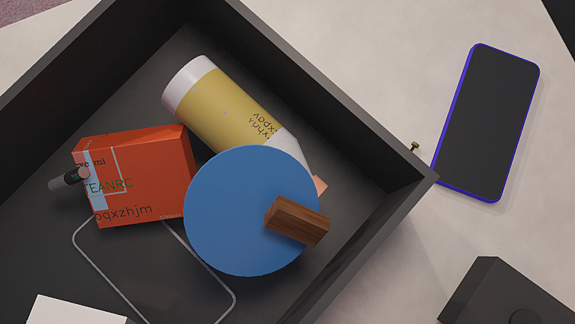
Estimate depth: the battery at (68, 179).

approx. 42.1 cm

Is the surface at (404, 159) nearer the camera than the phone at (485, 123) is?

yep

Measure how far the surface at (283, 10) and the phone at (485, 123) are from each other.

approx. 21.5 cm

Where along the depth axis is the block at (296, 221), counting from the camera?

approx. 38.3 cm

please estimate depth for the bottle at (226, 113)

approx. 40.4 cm

Is the surface at (346, 309) located more distant from the camera compared to the surface at (65, 63)?

yep

How far away from the viewer does the surface at (362, 194) sit?

approx. 49.2 cm

